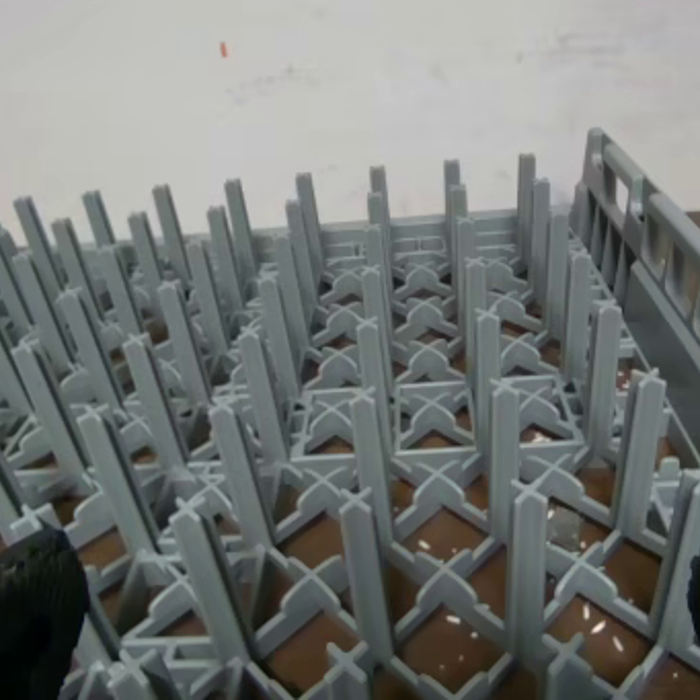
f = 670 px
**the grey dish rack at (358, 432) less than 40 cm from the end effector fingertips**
yes

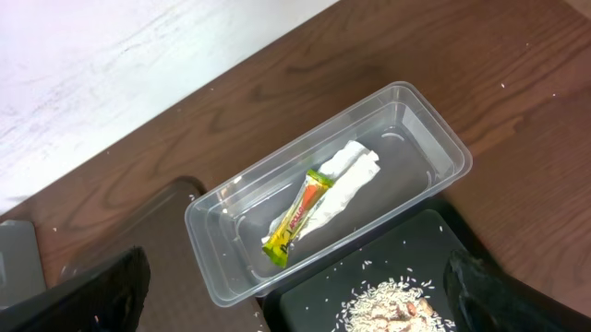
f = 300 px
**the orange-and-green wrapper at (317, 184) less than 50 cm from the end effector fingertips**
yes

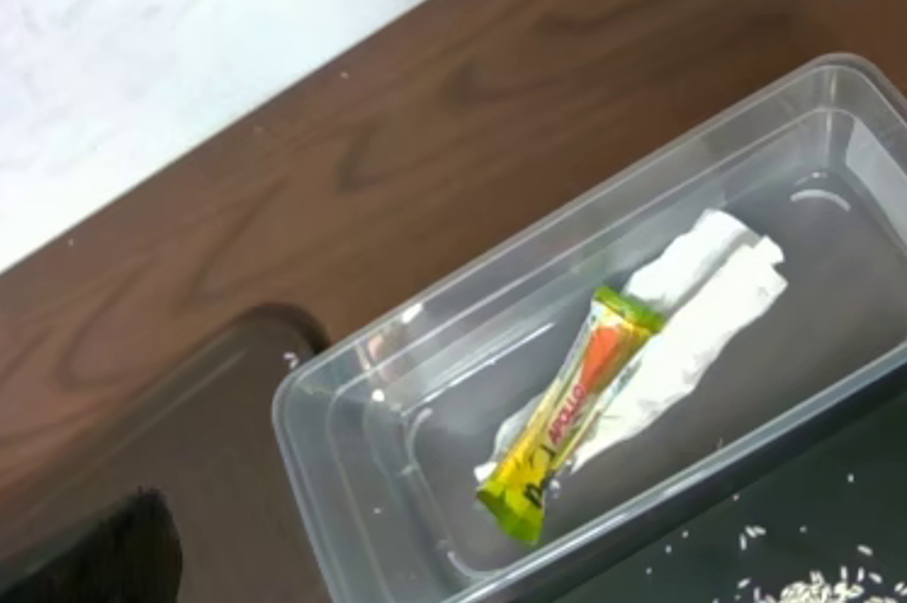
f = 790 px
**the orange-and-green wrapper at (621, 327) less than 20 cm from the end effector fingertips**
no

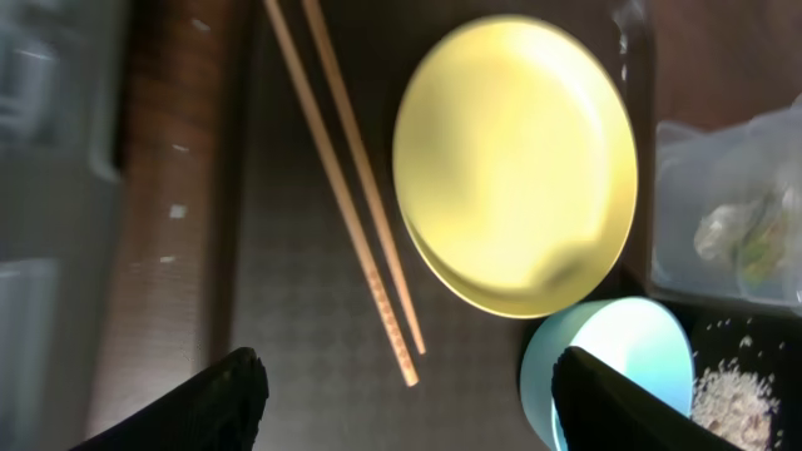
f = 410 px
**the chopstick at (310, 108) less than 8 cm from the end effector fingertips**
no

